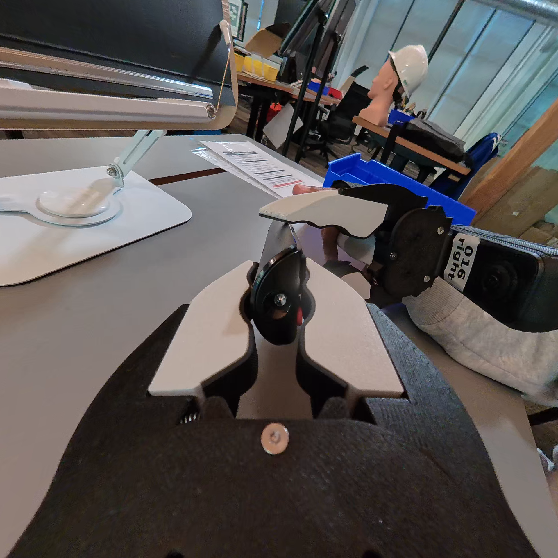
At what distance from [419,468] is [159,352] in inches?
2.82

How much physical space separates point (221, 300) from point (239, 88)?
2667mm

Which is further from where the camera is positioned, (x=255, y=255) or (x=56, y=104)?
(x=255, y=255)

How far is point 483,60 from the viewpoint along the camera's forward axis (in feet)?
15.30

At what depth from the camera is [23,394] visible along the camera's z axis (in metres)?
0.15

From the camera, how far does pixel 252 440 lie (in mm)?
50

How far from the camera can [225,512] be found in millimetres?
40

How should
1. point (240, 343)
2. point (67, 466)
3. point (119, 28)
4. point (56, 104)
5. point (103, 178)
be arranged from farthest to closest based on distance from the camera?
point (103, 178) → point (119, 28) → point (56, 104) → point (240, 343) → point (67, 466)

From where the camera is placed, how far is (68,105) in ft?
0.48

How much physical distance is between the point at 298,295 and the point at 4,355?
21.1 cm

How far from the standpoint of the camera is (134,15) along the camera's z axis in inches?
6.91

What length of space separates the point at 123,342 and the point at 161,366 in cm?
15.5

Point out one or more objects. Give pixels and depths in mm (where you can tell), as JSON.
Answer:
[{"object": "remote", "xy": [277, 302], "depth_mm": 94}, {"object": "grey table", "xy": [90, 317], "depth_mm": 197}, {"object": "printed sheet", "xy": [256, 169], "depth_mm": 551}, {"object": "white hard hat", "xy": [401, 75], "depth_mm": 1282}, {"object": "grey sleeve", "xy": [483, 341], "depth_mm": 280}, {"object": "blue bin", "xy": [377, 178]}]

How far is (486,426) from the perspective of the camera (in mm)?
244

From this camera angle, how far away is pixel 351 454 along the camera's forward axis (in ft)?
0.16

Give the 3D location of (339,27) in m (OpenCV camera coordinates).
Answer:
(0.274, -1.135, 1.057)

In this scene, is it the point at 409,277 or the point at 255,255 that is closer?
the point at 409,277

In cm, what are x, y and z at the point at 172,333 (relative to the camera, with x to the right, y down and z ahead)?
(-3.6, 1.9, 8.0)
